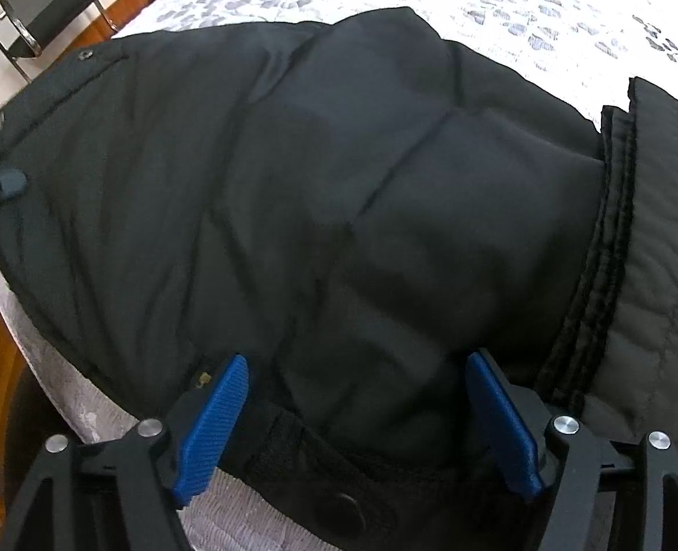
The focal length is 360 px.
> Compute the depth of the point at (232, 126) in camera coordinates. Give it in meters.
0.137m
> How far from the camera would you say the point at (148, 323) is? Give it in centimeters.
12.8cm
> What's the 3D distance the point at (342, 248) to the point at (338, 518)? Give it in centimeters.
9.8cm
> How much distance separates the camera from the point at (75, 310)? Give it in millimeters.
137mm
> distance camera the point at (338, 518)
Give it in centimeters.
10.9cm
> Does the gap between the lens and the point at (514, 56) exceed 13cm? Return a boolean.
True
